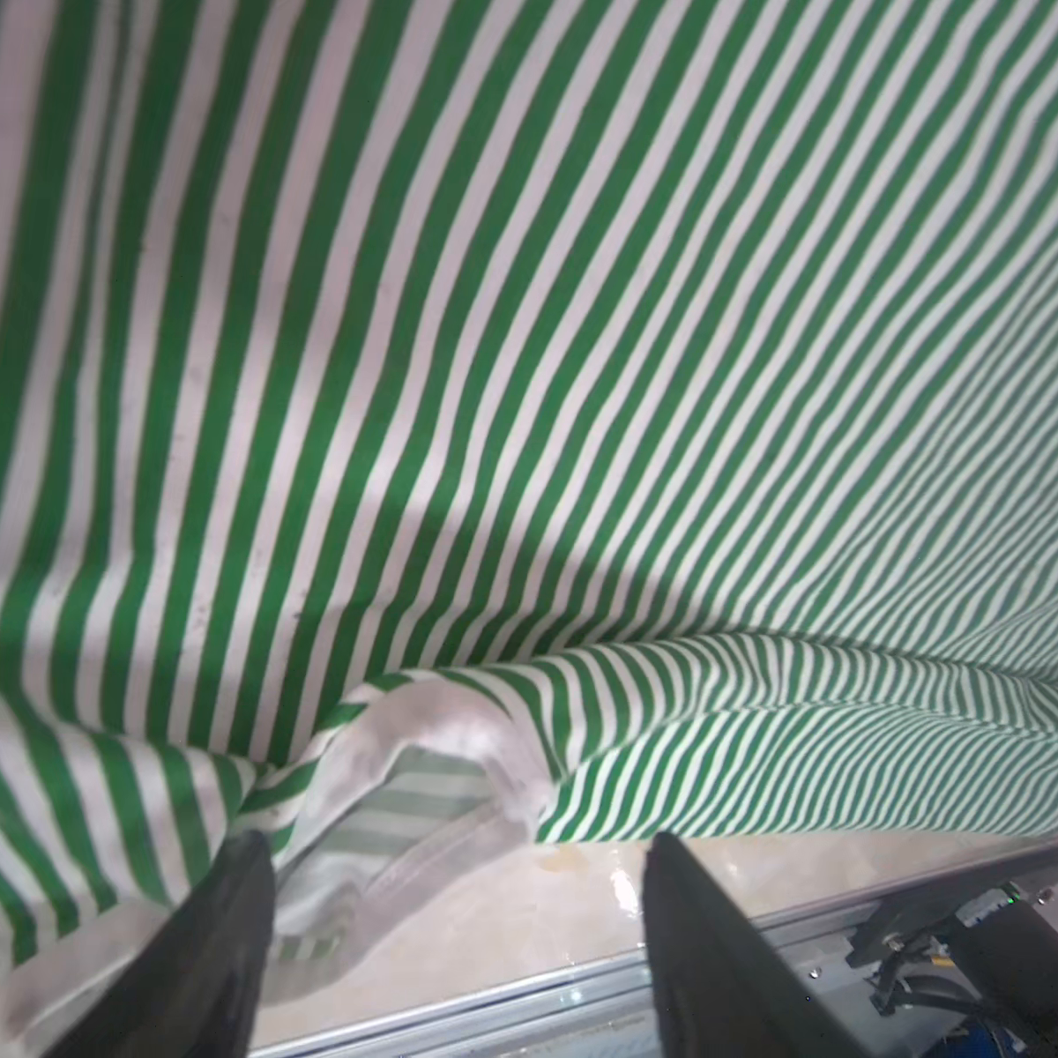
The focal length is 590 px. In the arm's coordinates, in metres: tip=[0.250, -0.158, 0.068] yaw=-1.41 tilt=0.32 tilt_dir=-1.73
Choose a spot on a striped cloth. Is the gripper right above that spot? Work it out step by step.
Striped cloth: at (713, 380)
Where the gripper would land: (404, 711)
Gap right in the image ≈ 0.082 m
Gap up in the image ≈ 0.046 m
Image right, in the arm's axes = (cos(yaw), sin(yaw)) = (cos(-1.41), sin(-1.41)) = (0.160, -0.987)
Image up, in the arm's axes = (-sin(yaw), cos(yaw)) = (0.987, 0.160)
Move = gap right * image right + gap up * image up = 0.082 * (0.160, -0.987) + 0.046 * (0.987, 0.160) = (0.059, -0.074) m
New position = tip + move = (0.250, -0.158) + (0.059, -0.074) = (0.309, -0.232) m
Length of the move = sqrt(0.059^2 + (-0.074)^2) = 0.095 m
Lined up (within 0.02 m)? 0.095 >= 0.02, so no
